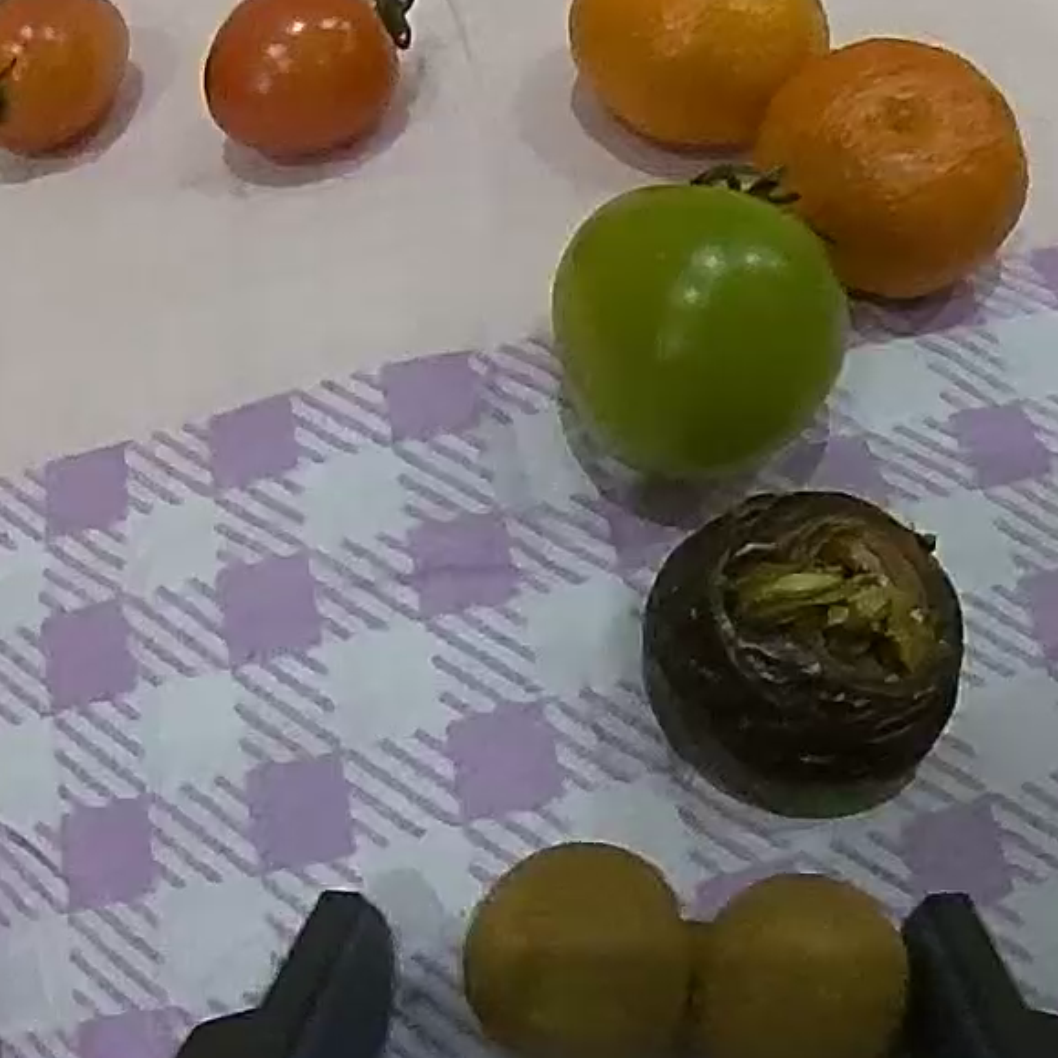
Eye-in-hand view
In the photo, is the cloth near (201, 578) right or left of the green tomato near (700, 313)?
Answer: left
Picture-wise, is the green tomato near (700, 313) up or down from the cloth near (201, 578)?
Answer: up
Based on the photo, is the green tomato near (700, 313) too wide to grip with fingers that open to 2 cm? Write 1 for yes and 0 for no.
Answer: 1
